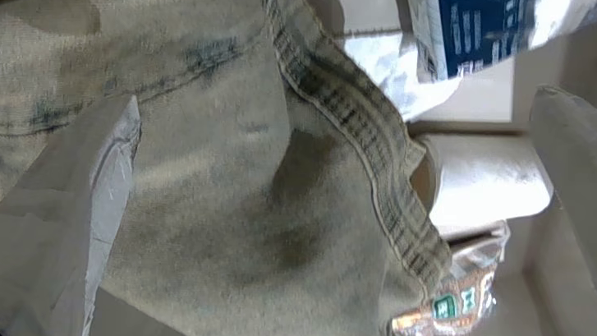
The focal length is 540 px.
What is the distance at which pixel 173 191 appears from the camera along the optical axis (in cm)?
18.9

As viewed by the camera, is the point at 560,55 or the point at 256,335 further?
the point at 560,55

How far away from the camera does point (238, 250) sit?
20.4 cm

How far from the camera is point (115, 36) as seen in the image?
15.7 cm

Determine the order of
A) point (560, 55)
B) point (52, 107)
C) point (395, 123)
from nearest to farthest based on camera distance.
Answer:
1. point (52, 107)
2. point (395, 123)
3. point (560, 55)

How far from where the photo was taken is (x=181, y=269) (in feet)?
0.639

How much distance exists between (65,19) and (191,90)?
4.4 centimetres

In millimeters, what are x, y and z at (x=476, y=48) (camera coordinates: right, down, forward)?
(76, -51, 227)

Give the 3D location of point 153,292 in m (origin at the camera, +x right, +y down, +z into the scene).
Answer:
(-0.052, 0.044, 0.192)

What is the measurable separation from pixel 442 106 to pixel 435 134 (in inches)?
1.03

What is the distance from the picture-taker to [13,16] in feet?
0.479

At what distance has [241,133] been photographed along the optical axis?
0.191 m

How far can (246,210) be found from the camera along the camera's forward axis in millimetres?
208

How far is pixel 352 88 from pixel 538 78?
18.3 cm

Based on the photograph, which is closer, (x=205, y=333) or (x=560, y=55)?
(x=205, y=333)

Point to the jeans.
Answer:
(221, 184)

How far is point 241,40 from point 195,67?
1.8 centimetres

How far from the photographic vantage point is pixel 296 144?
21.4cm
